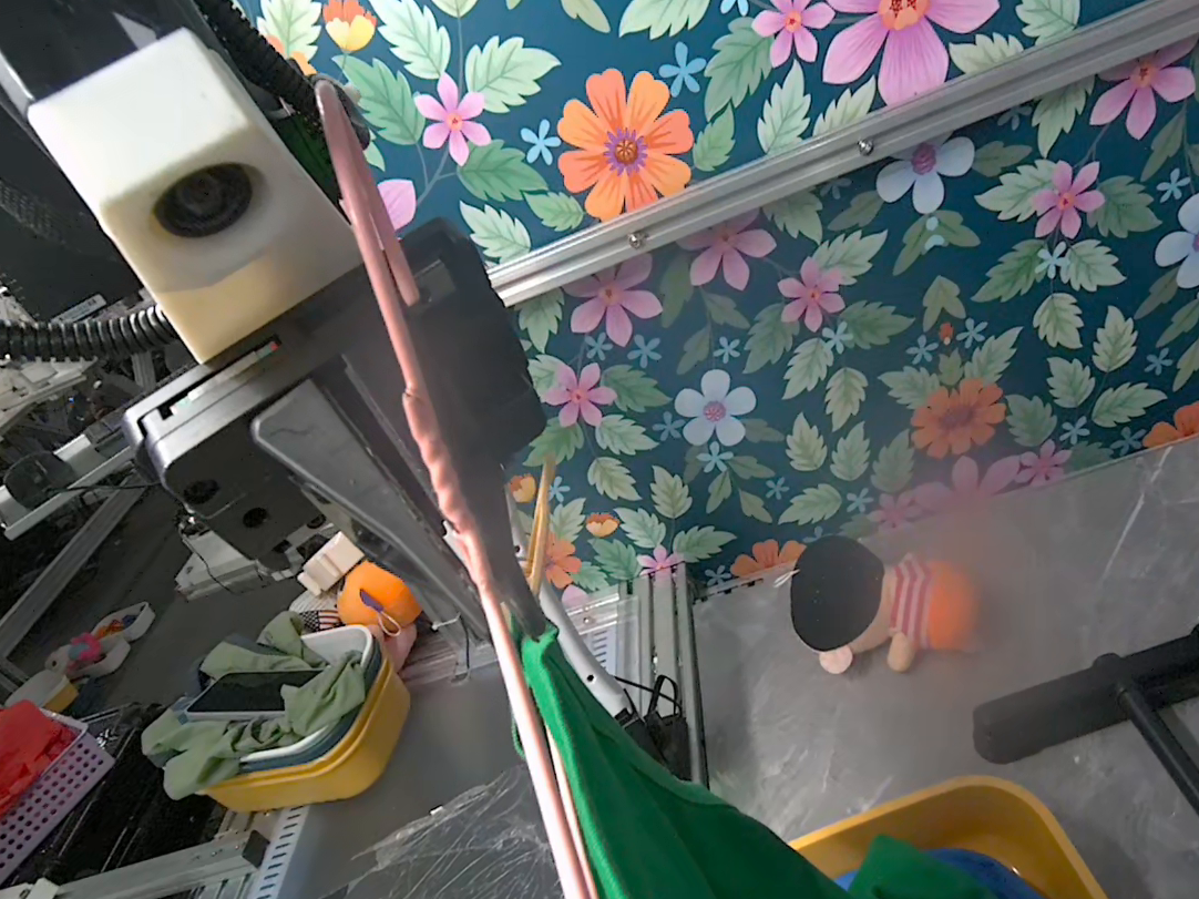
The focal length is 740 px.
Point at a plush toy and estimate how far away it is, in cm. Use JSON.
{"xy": [860, 602], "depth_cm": 71.3}
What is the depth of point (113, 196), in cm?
12.7
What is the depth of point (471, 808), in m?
0.784
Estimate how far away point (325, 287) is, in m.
0.195
